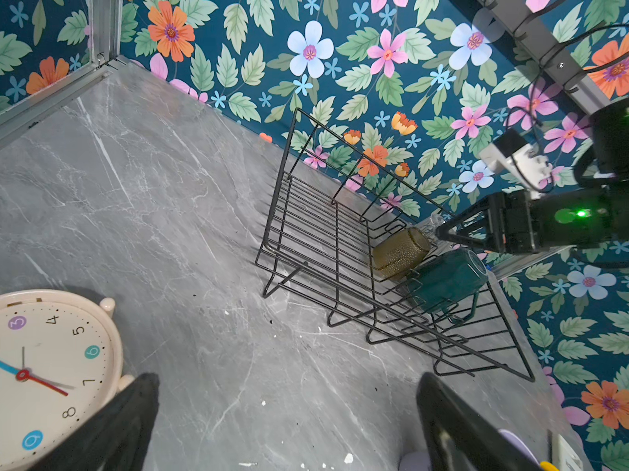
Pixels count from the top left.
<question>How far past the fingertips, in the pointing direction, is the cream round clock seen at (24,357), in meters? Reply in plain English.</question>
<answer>The cream round clock seen at (24,357) lies ahead of the gripper tips, along the gripper axis, by 0.082 meters.</answer>
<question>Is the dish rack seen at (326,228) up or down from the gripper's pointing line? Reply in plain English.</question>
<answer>To aim directly at the dish rack seen at (326,228), the end effector must shift, in its own frame, down.</answer>
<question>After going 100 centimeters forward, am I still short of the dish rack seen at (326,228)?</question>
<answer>no</answer>
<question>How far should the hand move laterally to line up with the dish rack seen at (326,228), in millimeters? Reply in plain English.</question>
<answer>Centering the tool tip on the dish rack seen at (326,228) calls for a sideways translation of 80 millimeters to the right.</answer>
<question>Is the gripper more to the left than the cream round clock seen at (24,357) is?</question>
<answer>no</answer>
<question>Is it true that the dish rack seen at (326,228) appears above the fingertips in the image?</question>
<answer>Yes.</answer>
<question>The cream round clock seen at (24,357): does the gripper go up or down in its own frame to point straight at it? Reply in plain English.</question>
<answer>To aim directly at the cream round clock seen at (24,357), the end effector must shift, in its own frame, down.</answer>
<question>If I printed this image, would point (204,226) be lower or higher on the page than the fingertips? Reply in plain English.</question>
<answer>Point (204,226) is higher in the image.</answer>
